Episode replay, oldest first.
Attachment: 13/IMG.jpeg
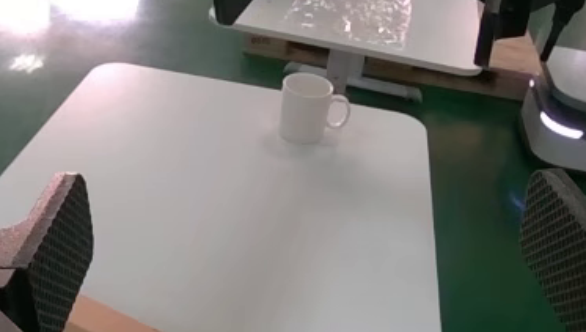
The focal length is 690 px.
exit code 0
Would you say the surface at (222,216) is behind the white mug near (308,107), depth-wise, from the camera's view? No.
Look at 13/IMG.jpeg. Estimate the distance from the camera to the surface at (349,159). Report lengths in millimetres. About 1059 mm.
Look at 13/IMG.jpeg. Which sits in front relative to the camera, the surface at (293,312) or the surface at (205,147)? The surface at (293,312).
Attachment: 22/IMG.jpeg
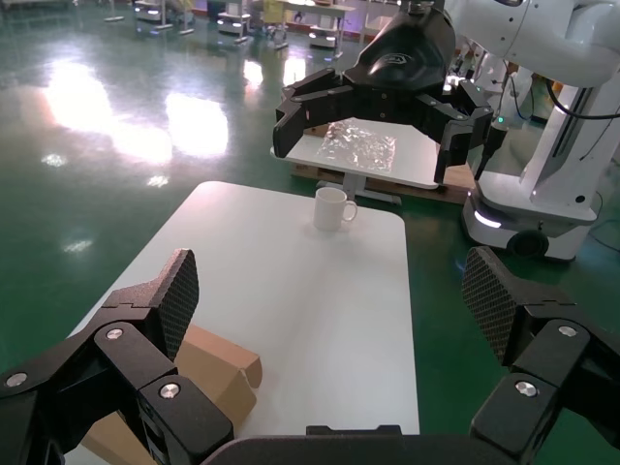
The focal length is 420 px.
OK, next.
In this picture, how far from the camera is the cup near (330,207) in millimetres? About 1047 mm.
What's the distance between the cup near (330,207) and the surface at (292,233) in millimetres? About 116 mm.
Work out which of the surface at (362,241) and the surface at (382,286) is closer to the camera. The surface at (382,286).
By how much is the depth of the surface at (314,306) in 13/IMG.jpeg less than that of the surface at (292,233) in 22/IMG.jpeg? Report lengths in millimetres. 260 mm.
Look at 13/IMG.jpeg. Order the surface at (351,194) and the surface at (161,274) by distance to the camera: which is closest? The surface at (161,274).
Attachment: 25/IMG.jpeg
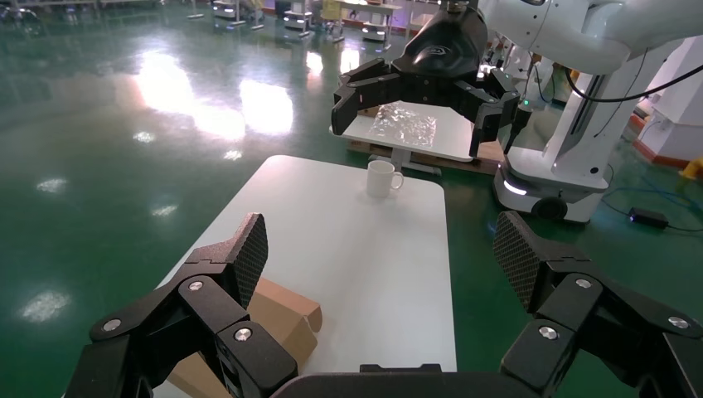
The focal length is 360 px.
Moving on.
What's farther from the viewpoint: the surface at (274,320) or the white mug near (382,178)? The white mug near (382,178).
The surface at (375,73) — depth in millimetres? About 333 mm.
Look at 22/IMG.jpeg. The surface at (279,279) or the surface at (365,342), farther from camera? The surface at (279,279).
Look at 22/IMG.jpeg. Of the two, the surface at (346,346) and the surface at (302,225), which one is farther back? The surface at (302,225).
